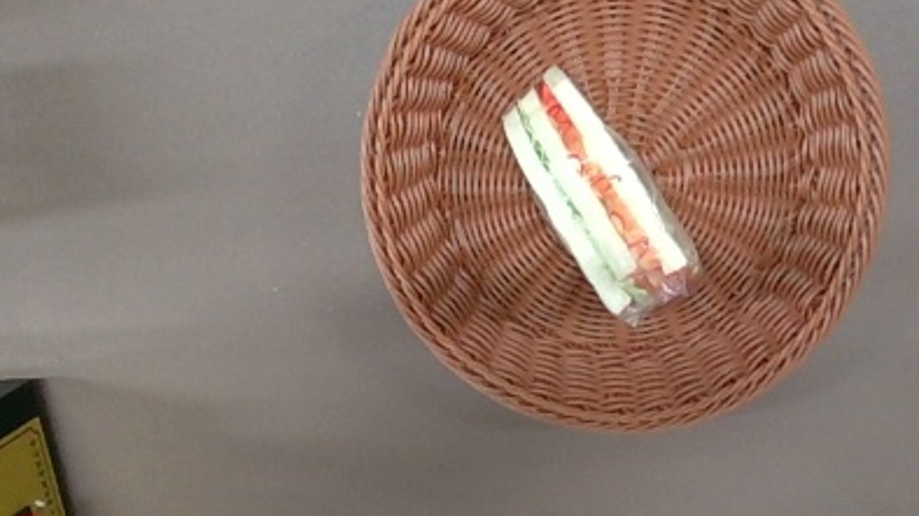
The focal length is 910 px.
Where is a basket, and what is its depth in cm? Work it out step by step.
Position in the image: (703, 43)
Edges: (365, 164), (885, 164)
Size in pixels = 885 - 365 = 520 px
Real size ≈ 28.6 cm
Distance from the camera = focal length * real size / size in pixels = 910 * 28.6 / 520 = 50.0 cm
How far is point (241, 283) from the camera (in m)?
0.577
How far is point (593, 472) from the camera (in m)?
0.617
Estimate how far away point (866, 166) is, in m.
0.492
